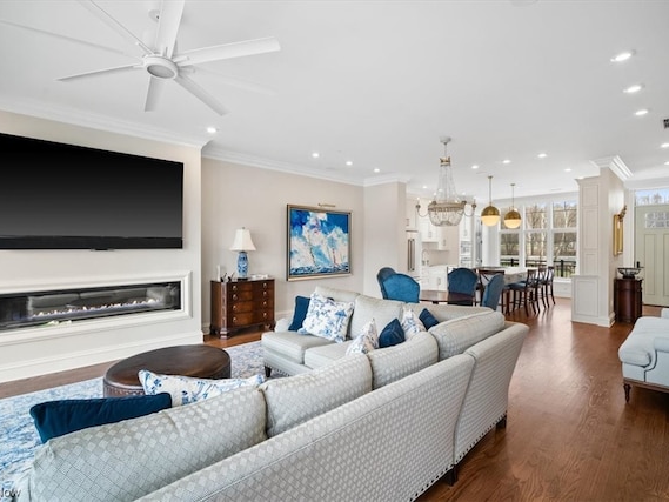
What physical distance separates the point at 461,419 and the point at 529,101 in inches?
123

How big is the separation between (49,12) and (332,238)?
529 centimetres

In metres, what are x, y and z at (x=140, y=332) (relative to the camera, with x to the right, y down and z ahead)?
(-2.43, 1.01, 4.39)

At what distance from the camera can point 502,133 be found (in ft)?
14.8

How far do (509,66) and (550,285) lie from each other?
6.84 meters

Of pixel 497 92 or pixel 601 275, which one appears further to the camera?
pixel 601 275

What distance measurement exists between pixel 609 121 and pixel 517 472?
4006 millimetres

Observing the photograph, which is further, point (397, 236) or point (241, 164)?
point (397, 236)

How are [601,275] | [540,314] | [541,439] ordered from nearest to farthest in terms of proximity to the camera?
1. [541,439]
2. [601,275]
3. [540,314]

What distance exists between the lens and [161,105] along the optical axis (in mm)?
3659

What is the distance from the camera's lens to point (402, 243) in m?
7.25

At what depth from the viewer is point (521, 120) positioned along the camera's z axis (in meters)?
4.06

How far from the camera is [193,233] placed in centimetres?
482

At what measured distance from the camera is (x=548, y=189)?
9.02 meters

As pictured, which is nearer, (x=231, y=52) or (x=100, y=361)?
(x=231, y=52)

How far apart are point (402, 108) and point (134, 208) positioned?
3384 mm

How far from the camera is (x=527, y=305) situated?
7.48m

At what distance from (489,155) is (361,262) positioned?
3.32m

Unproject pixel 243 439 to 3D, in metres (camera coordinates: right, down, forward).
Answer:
(-0.30, 0.62, 1.16)

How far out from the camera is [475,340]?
2.31 metres

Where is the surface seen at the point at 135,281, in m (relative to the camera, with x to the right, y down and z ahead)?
(-2.44, 0.37, 4.32)

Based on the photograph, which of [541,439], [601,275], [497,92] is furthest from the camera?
[601,275]

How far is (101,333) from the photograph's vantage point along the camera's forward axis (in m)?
4.11
